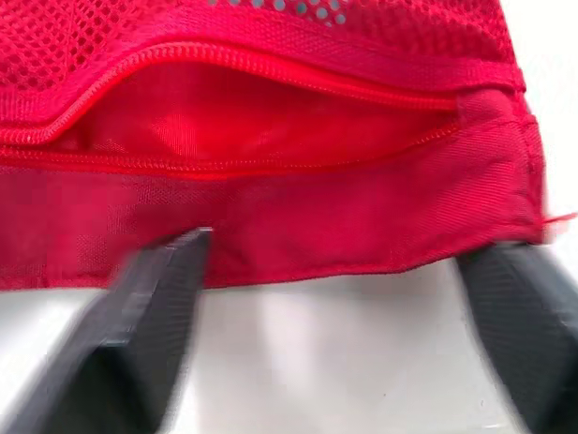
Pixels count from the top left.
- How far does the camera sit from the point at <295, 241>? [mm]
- 101 millimetres
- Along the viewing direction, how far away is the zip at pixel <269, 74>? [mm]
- 82 millimetres
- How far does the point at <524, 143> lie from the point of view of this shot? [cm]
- 8.6 centimetres
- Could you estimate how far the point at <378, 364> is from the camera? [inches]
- 4.0 inches
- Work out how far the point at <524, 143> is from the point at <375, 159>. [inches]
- 1.4 inches
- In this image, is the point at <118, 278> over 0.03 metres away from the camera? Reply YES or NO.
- YES
